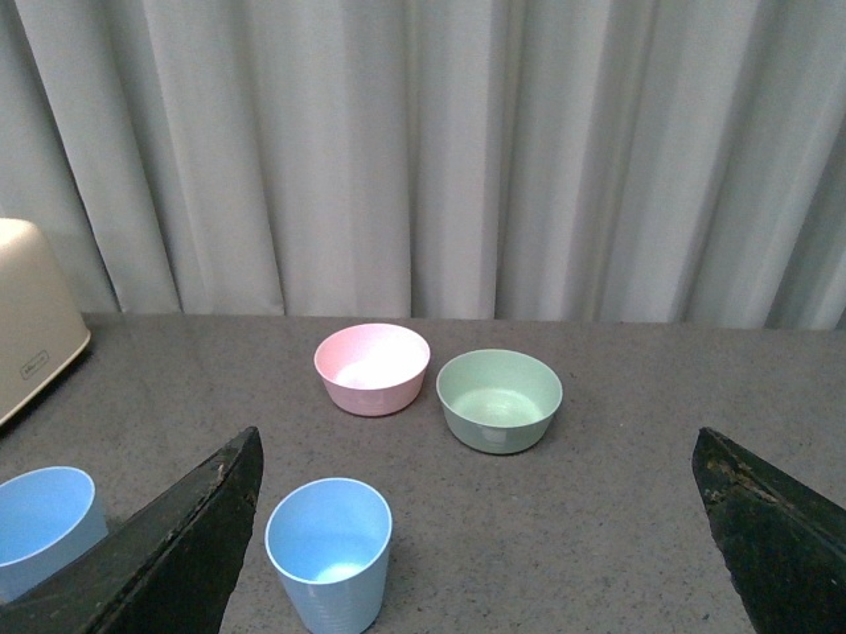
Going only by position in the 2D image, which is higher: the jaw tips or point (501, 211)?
point (501, 211)
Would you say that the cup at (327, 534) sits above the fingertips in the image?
no
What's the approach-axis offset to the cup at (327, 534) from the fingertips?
~0.170 m
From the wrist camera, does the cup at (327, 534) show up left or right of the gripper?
left
